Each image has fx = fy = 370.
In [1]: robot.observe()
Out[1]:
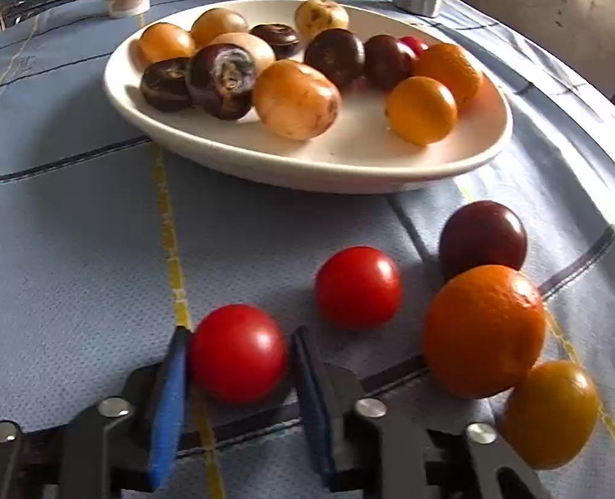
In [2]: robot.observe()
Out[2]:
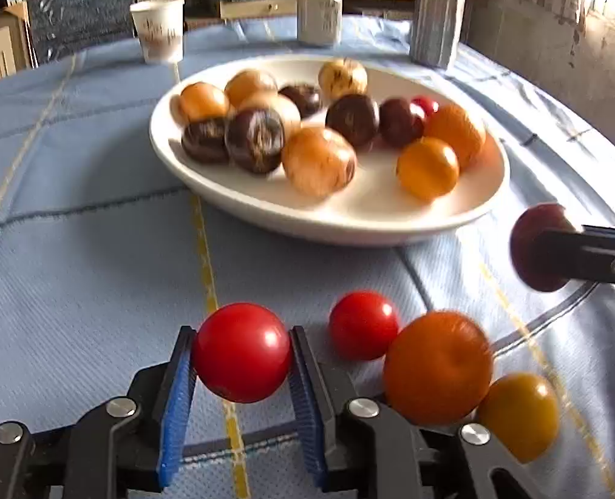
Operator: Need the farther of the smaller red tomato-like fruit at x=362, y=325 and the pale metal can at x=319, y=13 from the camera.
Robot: the pale metal can
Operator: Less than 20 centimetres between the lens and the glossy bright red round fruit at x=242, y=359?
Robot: yes
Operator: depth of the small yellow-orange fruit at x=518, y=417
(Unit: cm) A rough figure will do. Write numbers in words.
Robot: twelve centimetres
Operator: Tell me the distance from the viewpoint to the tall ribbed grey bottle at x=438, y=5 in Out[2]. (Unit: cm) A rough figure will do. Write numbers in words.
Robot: forty-one centimetres
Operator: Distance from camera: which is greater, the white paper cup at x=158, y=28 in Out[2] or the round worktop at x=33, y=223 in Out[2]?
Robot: the white paper cup
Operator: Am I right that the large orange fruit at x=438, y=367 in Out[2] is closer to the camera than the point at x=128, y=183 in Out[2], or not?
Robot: yes
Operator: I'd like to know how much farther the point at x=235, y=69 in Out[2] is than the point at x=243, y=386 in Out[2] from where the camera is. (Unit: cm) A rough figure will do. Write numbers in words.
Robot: twenty-one centimetres
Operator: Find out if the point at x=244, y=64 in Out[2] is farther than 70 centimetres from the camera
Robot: no
